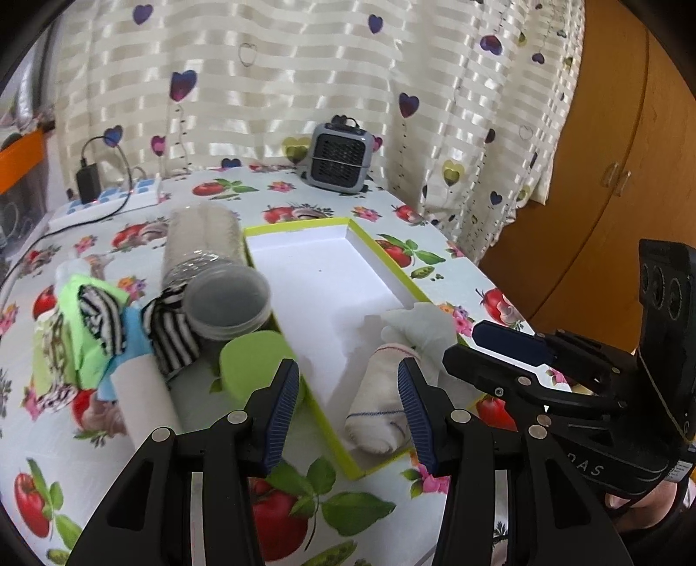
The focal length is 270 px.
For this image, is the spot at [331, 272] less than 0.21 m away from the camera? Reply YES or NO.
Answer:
NO
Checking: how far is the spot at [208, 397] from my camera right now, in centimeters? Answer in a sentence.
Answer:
Relative to the camera, the spot at [208, 397] sits at a depth of 18.2 cm.
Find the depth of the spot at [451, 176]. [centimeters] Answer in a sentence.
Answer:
Measured from the camera, the spot at [451, 176] is 66.5 cm away.
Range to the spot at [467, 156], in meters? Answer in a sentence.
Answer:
From the lens, the spot at [467, 156] is about 0.642 m away.
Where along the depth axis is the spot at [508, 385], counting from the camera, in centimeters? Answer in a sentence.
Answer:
The depth of the spot at [508, 385] is 10.6 cm.
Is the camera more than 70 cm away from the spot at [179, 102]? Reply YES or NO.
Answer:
NO
